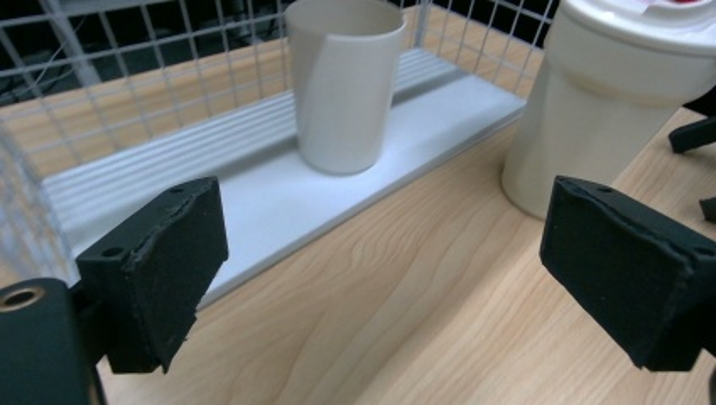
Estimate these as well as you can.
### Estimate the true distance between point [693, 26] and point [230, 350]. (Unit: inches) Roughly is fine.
11 inches

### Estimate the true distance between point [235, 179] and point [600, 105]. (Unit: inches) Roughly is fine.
9 inches

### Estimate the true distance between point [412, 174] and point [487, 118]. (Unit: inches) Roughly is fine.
5 inches

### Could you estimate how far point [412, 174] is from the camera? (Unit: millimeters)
288 millimeters

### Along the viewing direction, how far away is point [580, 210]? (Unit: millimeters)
81 millimeters

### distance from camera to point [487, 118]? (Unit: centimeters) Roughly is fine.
35 centimeters

